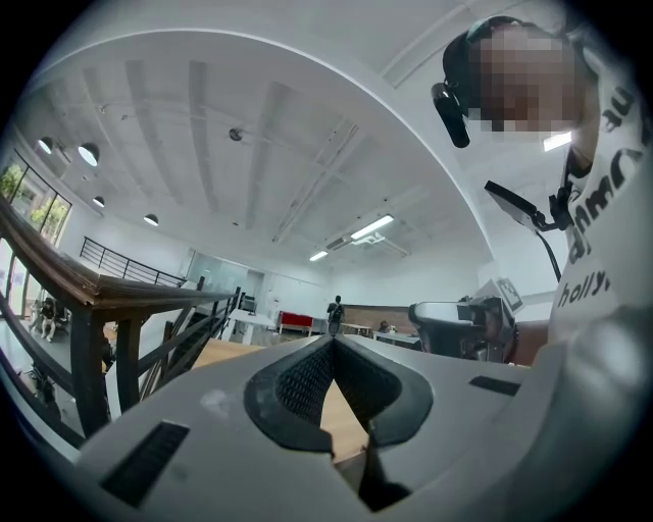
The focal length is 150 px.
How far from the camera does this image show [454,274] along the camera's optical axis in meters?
2.81

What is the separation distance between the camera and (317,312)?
5938 mm

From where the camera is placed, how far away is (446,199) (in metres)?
1.21

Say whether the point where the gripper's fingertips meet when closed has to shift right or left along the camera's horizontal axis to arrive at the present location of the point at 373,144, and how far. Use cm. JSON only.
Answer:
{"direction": "right", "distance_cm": 70.6}

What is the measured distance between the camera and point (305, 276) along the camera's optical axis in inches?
242.70

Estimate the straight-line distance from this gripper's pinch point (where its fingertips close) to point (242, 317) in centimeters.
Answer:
246.6

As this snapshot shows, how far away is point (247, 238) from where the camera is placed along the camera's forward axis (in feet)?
18.92

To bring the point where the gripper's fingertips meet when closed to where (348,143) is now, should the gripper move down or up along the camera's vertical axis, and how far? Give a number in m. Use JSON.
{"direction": "up", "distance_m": 1.859}

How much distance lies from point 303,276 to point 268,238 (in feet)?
7.04

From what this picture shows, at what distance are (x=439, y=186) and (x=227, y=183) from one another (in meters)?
4.74

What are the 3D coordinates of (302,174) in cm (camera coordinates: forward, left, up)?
(305.9, 58.6, 185.9)

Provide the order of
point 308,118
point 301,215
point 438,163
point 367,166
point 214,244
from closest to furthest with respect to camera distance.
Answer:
point 438,163 → point 308,118 → point 367,166 → point 301,215 → point 214,244

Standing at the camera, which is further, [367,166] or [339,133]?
[367,166]

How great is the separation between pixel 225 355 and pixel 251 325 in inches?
55.02

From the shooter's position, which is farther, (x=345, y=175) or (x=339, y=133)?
(x=345, y=175)

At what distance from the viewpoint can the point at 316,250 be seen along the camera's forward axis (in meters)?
6.25

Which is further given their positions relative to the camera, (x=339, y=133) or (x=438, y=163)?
(x=339, y=133)

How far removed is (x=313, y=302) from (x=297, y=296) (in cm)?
69.4

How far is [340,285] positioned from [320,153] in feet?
15.95

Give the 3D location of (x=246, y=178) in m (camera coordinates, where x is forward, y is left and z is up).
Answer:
(3.360, 2.103, 2.071)

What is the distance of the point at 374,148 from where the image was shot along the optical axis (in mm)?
2163

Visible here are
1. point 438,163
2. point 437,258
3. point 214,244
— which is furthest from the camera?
point 214,244

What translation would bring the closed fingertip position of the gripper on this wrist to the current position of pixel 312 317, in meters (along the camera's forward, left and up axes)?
(5.201, 0.613, -1.994)

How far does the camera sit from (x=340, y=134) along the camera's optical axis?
6.679 ft

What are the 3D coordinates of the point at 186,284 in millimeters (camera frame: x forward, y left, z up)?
(3556, 4226, -721)

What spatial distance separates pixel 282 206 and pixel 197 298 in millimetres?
4012

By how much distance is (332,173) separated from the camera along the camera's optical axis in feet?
8.48
